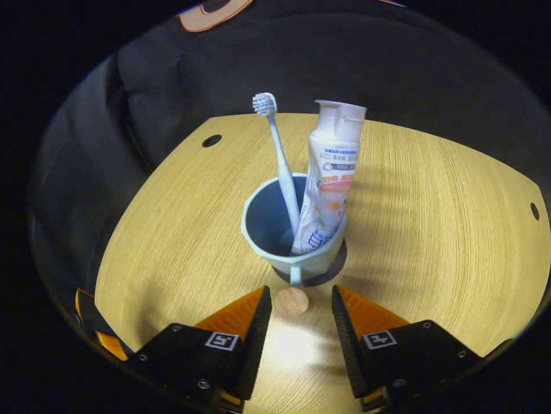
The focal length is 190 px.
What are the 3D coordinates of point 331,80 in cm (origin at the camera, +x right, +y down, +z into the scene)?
(10.9, -31.6, 29.4)

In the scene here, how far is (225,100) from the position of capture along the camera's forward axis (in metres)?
0.44

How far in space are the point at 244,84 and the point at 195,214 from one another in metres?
0.40

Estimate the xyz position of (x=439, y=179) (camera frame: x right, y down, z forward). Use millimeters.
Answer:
(314, -65, 244)

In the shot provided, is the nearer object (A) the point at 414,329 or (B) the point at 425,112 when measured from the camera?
(A) the point at 414,329

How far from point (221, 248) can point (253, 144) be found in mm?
296

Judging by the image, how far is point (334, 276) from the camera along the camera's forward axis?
214mm

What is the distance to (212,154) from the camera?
1.512ft

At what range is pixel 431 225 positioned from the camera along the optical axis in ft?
0.68

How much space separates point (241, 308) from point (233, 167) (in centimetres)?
35.0

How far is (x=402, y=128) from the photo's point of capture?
0.34m

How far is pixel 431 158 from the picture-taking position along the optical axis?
0.906 ft

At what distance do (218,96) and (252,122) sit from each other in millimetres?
147

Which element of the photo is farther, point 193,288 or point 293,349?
point 193,288

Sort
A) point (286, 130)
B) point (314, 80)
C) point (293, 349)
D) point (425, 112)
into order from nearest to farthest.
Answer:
point (293, 349) → point (425, 112) → point (314, 80) → point (286, 130)

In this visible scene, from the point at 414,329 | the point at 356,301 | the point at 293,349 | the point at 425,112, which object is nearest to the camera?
the point at 414,329

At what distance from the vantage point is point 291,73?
12.67 inches

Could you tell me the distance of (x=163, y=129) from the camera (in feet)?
1.58

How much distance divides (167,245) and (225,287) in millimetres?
171

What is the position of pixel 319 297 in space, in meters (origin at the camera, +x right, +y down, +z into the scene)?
(0.053, 0.132, 0.204)

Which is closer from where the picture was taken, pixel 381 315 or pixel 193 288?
pixel 381 315

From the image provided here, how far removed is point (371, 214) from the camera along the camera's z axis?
25.4cm

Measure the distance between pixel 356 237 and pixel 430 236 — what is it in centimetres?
12.2
